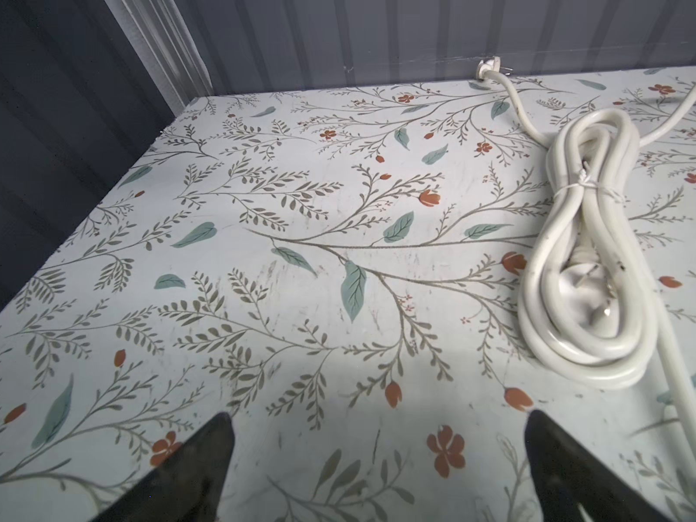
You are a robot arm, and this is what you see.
Relative to the jaws, the side-to-side position of the floral-printed table covering near (286, 279) is 56 millimeters left.
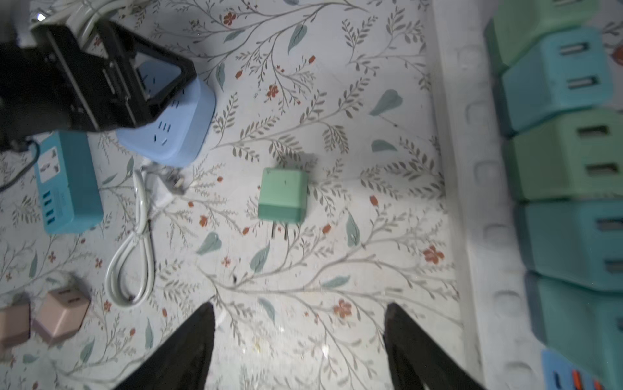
Relative to the jaws, the side-to-side position of the green charger plug near (282, 206) is 14 millimeters left.
